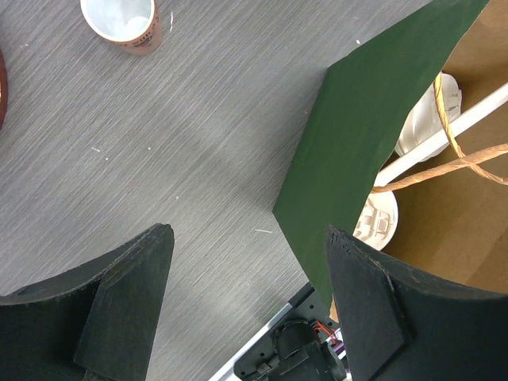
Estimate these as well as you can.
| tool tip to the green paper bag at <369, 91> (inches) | 6 |
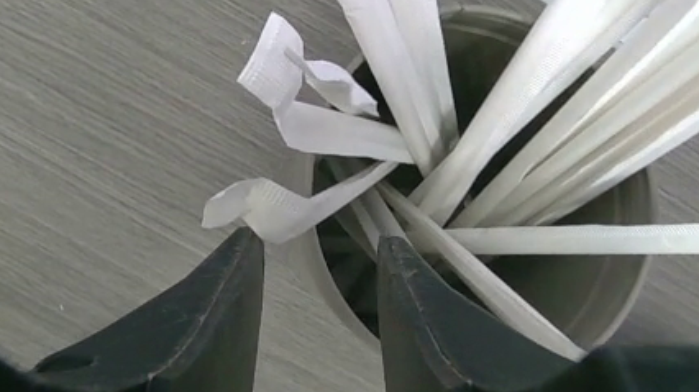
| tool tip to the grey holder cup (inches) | 4 |
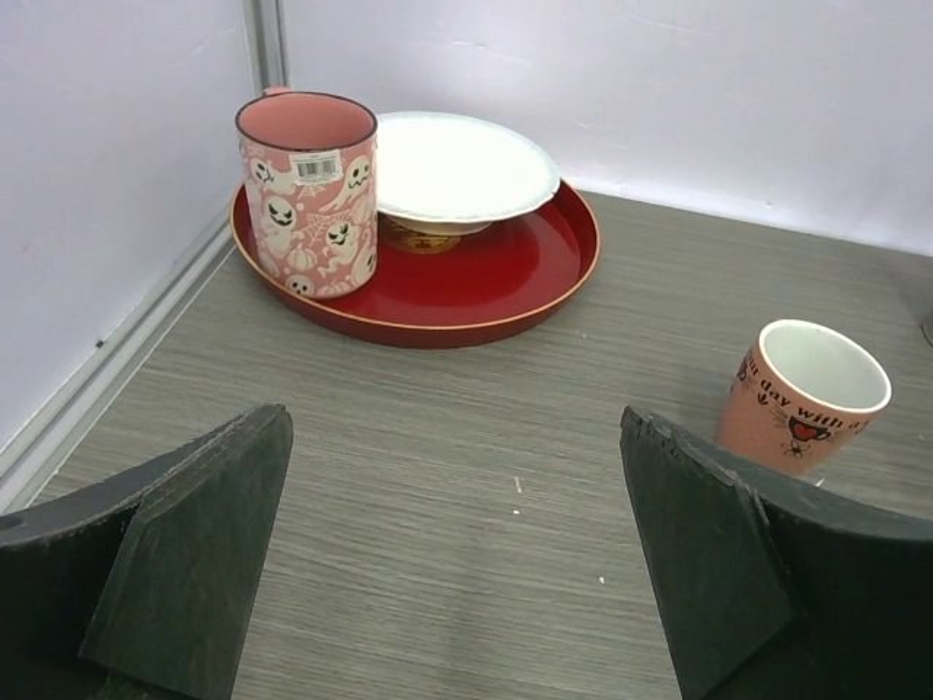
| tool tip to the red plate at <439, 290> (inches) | 12 |
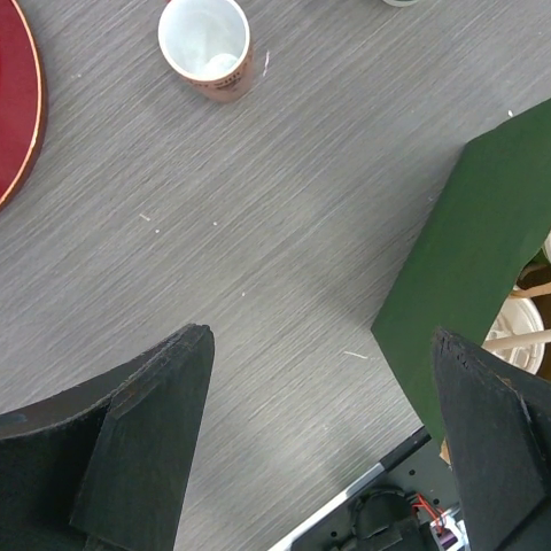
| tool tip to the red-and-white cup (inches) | 14 |
